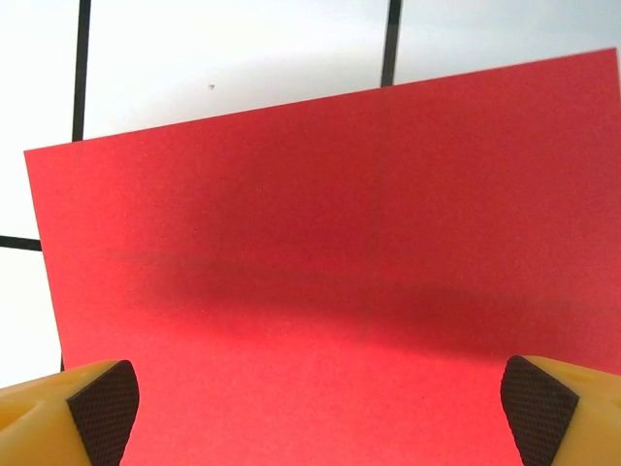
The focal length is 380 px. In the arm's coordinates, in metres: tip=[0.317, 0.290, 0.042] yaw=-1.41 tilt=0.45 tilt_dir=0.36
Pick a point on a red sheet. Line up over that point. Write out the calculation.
Red sheet: pixel (317, 276)
Spot straight below the gripper: (327, 340)
Gap right in the image ~ -0.003 m
Gap up in the image ~ 0.021 m
Image right, in the arm's axes = (cos(yaw), sin(yaw)) = (cos(-1.41), sin(-1.41)) = (0.160, -0.987)
Image up, in the arm's axes = (-sin(yaw), cos(yaw)) = (0.987, 0.160)
Move = gap right * image right + gap up * image up = -0.003 * (0.160, -0.987) + 0.021 * (0.987, 0.160) = (0.020, 0.006) m
Target = tip + move = (0.317, 0.290) + (0.020, 0.006) = (0.337, 0.296) m
Length of the move = sqrt(0.020**2 + 0.006**2) = 0.021 m
Lined up to begin with (within 0.02 m)? 0.021 >= 0.02, so no
